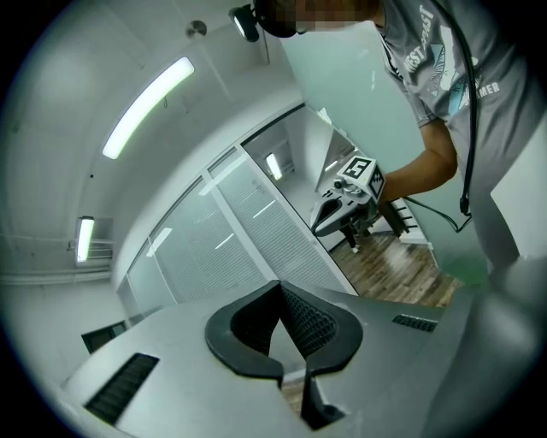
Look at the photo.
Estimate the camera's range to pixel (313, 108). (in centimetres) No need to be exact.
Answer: The camera is 119 centimetres from pixel (313, 108).
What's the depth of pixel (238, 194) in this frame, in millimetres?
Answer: Somewhere near 1224 millimetres.
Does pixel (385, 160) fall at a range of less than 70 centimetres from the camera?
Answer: no
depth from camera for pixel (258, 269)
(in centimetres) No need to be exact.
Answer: It's about 111 centimetres away.
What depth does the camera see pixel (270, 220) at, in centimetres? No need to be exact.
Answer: About 114 centimetres.
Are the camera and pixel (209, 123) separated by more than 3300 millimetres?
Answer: no
